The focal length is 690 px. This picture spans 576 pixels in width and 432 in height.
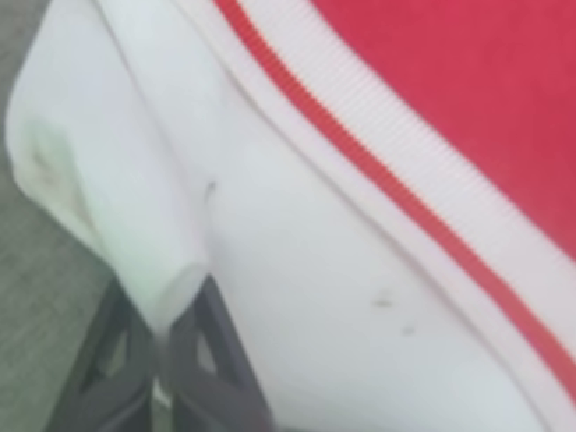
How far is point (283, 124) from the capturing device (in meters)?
0.108

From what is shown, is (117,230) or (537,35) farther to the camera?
(537,35)

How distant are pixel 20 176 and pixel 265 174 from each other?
3.7cm

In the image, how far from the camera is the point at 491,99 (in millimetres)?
123

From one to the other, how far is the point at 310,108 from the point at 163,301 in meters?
0.041

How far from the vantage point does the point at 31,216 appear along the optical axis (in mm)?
100

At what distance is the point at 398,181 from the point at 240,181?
0.025 meters

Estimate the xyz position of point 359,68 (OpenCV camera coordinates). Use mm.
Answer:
(11, -24, 114)

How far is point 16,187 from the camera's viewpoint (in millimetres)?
100

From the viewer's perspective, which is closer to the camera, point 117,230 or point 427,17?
point 117,230

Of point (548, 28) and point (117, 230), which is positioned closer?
point (117, 230)

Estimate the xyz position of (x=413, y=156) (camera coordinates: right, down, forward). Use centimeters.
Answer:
(2.0, -1.0, 11.4)

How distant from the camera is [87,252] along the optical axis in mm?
102

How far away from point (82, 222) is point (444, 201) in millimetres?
57

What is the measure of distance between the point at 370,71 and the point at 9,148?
0.059m

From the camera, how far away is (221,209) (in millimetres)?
105

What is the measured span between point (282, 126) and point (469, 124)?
0.033m

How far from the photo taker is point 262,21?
108 mm

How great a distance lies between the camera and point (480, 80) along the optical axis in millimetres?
123

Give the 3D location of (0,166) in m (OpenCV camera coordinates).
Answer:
(-0.043, -0.008, 0.099)

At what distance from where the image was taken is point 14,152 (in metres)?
0.097
